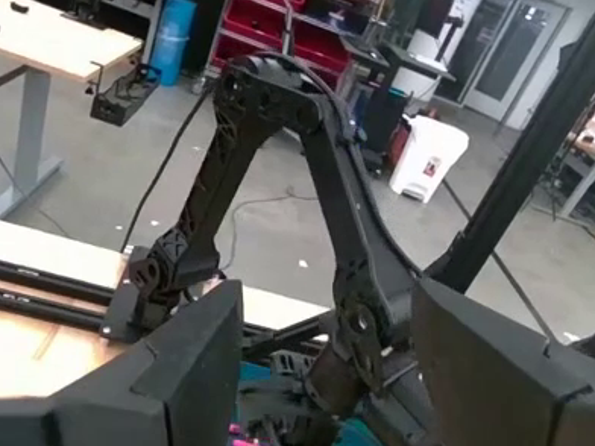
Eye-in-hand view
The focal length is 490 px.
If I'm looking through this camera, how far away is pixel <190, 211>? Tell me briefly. 0.59 m.
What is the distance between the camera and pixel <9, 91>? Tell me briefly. Looks like 3.07 m.
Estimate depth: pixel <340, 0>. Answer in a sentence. It's 3.88 m away.
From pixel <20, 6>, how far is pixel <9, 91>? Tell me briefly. Somewhere around 1.24 m.
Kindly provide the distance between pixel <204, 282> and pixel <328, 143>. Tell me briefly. Somewhere around 0.33 m.
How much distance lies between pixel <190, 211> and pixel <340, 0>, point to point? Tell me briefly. Roughly 3.75 m.
